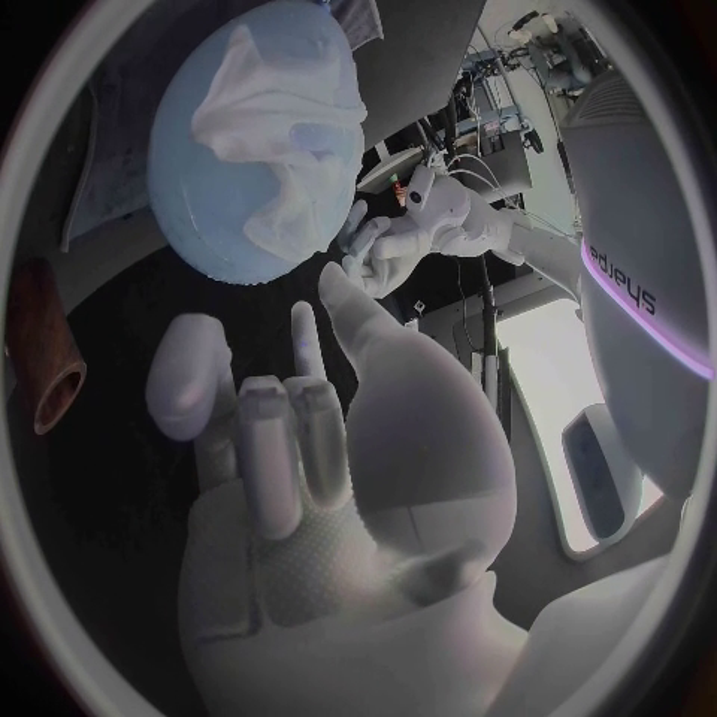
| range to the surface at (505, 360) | 52.5 cm |
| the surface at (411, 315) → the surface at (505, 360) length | 235.5 cm |
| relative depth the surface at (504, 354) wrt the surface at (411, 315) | -226.2 cm |
